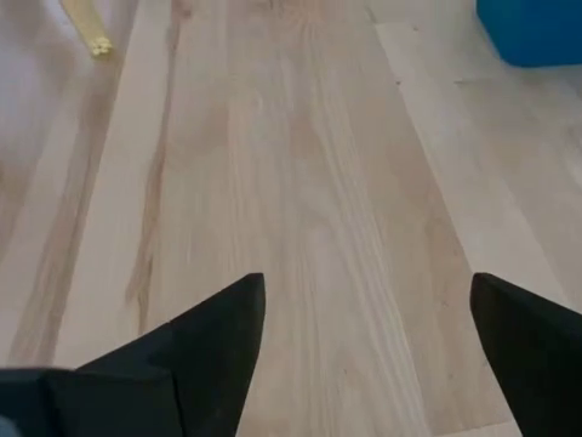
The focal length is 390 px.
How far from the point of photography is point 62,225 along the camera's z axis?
0.269 metres

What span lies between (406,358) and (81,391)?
18.2 centimetres

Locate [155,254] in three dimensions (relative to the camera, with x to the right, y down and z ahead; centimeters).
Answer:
(-8.2, 2.2, 24.8)

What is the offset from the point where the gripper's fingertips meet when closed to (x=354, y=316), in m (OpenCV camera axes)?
(0.014, 0.034, 0.104)

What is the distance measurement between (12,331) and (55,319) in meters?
0.022

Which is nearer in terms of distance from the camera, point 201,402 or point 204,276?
point 201,402

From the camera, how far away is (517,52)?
30.8 centimetres

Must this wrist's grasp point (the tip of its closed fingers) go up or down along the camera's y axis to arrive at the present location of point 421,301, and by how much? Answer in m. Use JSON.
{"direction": "down", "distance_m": 0.027}

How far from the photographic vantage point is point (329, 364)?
198mm

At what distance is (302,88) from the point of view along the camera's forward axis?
12.91 inches

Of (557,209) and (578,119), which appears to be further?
(578,119)

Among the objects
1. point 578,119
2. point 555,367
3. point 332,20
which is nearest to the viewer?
point 555,367

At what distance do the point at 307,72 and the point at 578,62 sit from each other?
0.231m

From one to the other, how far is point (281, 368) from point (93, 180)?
0.191m

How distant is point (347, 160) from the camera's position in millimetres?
276

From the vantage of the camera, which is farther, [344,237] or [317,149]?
[317,149]

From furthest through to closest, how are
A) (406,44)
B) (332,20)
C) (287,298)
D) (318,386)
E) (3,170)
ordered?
(332,20)
(406,44)
(3,170)
(287,298)
(318,386)

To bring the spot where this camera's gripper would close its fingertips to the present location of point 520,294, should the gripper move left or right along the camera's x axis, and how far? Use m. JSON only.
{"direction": "right", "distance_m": 0.031}

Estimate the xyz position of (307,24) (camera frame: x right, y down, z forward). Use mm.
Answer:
(17, -189, 382)

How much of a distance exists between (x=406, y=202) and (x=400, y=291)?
2.52 inches

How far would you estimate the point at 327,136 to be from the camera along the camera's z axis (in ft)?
0.959

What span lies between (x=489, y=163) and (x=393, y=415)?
179mm

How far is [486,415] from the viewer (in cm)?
17.6

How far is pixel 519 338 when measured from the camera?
7.8cm

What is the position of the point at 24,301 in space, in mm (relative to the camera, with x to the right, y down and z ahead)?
(-152, 48, 239)

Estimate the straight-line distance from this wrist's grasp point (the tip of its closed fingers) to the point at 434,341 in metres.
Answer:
0.115

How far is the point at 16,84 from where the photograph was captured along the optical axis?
0.366m
